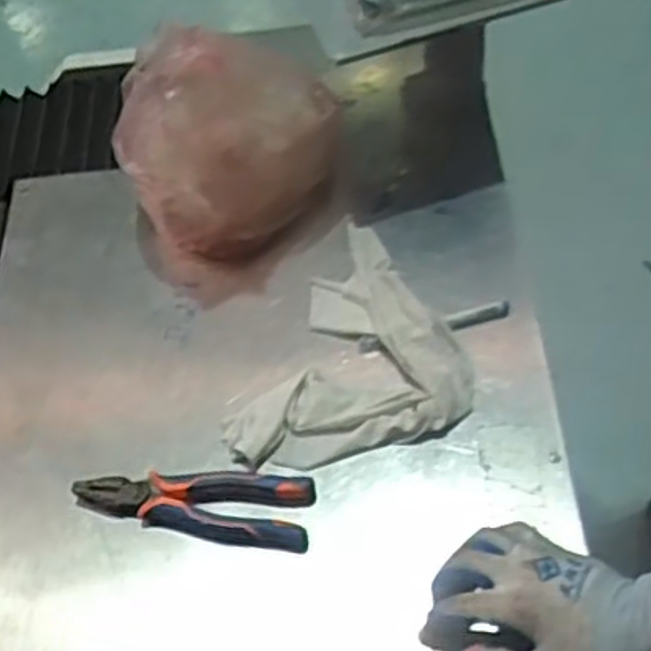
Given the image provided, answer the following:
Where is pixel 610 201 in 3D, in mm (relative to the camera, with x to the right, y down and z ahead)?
(620, -269, 2043)

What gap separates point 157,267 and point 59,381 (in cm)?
14.3

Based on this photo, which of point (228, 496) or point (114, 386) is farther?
point (114, 386)

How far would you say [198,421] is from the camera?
82.6 cm

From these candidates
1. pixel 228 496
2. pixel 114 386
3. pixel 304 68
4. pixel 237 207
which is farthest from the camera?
pixel 237 207

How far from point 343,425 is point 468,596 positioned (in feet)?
0.618

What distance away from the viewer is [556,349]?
192.7 centimetres

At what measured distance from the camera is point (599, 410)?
1.934 metres

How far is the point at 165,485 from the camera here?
2.496ft

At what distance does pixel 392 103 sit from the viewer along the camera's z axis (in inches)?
41.79

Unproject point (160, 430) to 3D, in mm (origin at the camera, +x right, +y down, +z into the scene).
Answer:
(-144, 92, 826)

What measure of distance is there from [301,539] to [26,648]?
0.744 ft

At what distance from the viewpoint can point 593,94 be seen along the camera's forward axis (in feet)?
6.411

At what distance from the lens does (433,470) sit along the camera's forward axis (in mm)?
784

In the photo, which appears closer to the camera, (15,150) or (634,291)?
(15,150)

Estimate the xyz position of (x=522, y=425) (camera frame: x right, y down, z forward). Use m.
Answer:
(0.163, 0.083, 0.774)

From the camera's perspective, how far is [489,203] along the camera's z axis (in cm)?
92.2

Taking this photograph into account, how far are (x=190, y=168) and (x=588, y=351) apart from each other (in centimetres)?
109.9

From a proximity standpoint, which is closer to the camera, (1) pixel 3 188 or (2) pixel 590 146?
(1) pixel 3 188

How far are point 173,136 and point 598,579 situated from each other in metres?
0.671

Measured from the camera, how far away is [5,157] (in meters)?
1.036

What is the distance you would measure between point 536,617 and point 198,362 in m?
0.383

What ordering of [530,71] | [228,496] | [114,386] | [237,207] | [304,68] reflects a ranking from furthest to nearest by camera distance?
[530,71] > [237,207] > [304,68] > [114,386] > [228,496]
